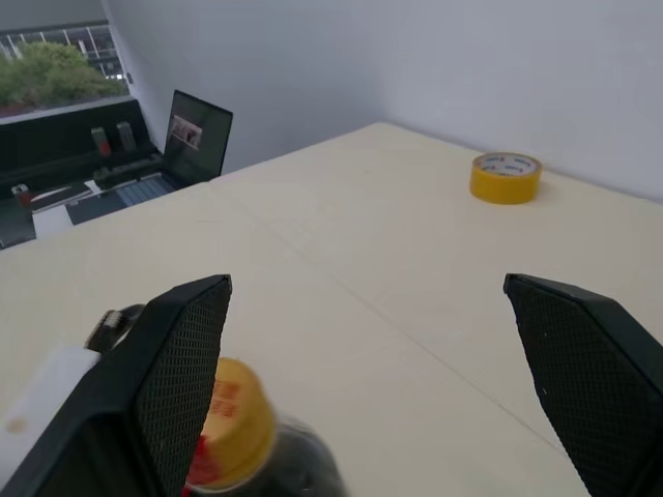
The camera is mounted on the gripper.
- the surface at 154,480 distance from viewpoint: 0.06 meters
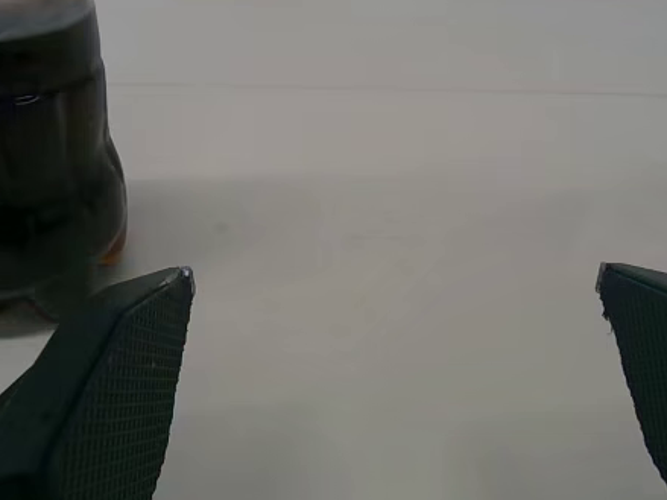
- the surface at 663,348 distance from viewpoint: 0.08 meters
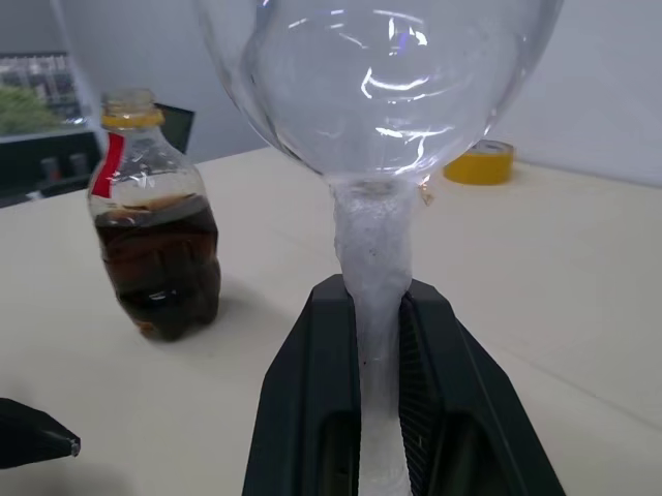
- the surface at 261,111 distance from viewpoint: 0.10 meters
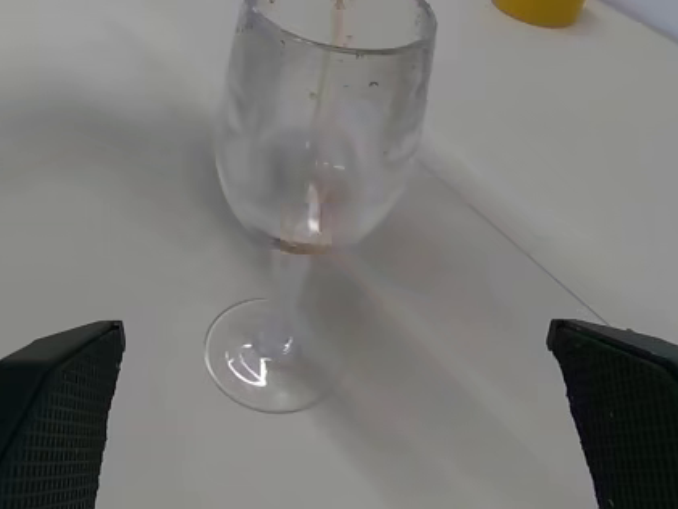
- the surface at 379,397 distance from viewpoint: 0.31 meters
